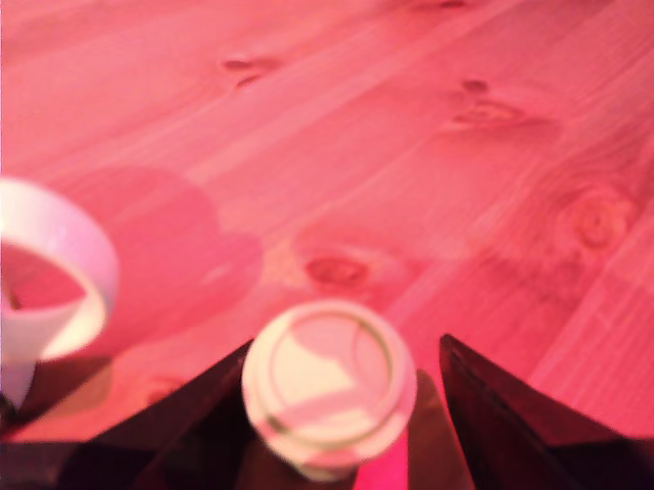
From the image, the width of the cup near (330,385) is estimated at 3.5 cm.
